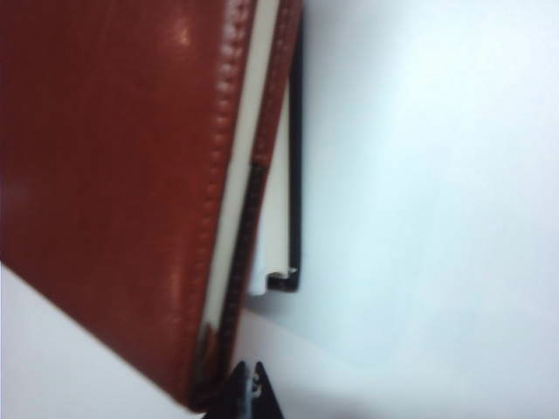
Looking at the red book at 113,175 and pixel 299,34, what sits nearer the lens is the red book at 113,175.
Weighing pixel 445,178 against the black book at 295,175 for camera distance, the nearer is pixel 445,178.
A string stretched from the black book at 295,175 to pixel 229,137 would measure 2 inches.
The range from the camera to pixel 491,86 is 4 inches.
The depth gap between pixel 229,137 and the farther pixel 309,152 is 2 inches.
